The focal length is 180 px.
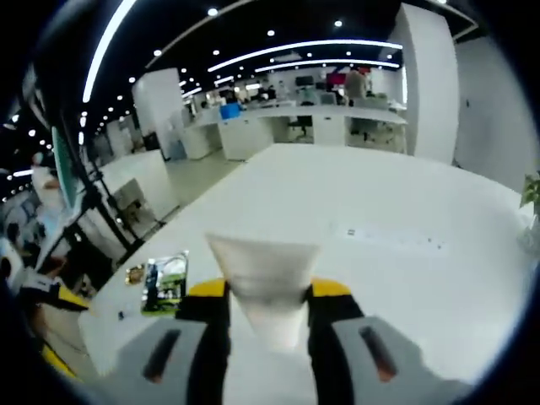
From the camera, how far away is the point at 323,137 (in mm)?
2022

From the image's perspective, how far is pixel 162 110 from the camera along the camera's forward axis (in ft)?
10.96

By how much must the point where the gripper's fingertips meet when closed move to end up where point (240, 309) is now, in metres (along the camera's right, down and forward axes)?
(-0.059, 0.118, 0.116)

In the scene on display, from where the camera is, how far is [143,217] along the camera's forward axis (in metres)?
1.77

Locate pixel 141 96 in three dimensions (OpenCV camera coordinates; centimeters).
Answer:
(-323.4, -263.3, 295.9)

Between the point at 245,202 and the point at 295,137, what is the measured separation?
10.275 feet

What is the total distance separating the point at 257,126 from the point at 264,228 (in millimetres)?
2309

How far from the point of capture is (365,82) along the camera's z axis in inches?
103.86

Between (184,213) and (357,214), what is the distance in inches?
19.16

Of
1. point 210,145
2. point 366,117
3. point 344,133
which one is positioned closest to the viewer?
point 366,117

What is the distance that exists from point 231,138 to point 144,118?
2.90 m

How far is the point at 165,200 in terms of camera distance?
1794 millimetres

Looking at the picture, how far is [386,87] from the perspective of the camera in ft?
12.55

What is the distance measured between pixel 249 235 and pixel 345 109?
8.907 feet

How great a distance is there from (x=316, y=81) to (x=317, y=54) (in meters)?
1.00

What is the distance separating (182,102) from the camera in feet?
12.31

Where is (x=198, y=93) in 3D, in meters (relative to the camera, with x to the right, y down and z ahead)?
(-2.239, -3.396, 4.471)

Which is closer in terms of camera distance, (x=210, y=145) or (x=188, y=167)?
(x=188, y=167)

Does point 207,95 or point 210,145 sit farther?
point 207,95

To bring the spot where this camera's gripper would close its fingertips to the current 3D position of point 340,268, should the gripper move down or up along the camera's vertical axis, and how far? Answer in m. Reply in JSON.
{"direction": "down", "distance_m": 0.063}

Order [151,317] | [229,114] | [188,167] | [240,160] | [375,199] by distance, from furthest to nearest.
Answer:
[188,167] > [240,160] > [229,114] > [375,199] > [151,317]

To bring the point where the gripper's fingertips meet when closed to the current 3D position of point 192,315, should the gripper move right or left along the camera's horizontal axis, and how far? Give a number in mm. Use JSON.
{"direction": "left", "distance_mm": 46}

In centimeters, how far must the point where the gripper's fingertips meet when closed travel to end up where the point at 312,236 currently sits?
23.9

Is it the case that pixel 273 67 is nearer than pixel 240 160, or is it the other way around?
pixel 240 160

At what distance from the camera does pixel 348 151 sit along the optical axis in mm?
724

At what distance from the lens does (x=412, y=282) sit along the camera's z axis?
8.25 inches

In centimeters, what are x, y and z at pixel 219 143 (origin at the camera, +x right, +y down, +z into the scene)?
(-112.2, -128.5, 370.0)
